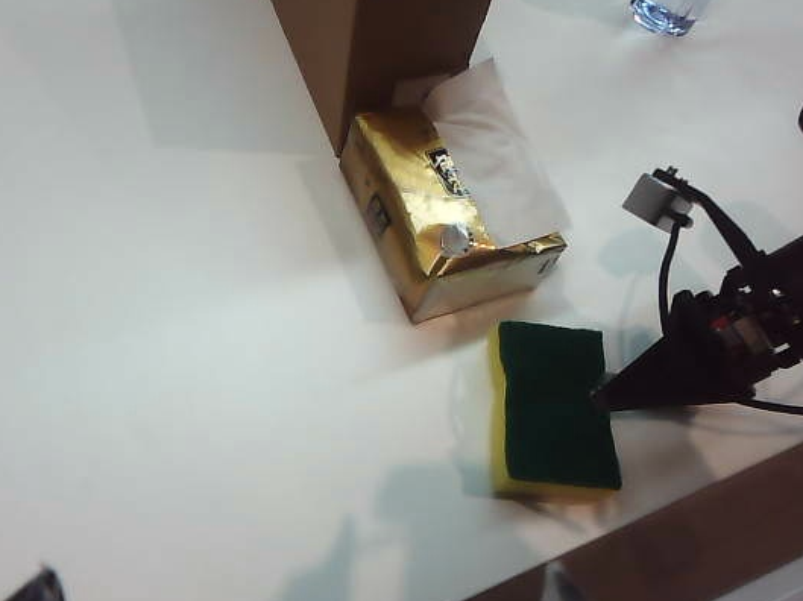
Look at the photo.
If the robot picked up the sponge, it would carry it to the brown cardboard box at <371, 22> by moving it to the left in the frame.
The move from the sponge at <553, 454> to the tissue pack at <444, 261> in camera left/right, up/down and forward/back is 6.2 centimetres to the left, 11.4 centimetres up and 1.7 centimetres forward.
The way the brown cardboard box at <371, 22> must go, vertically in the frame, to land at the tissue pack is down.
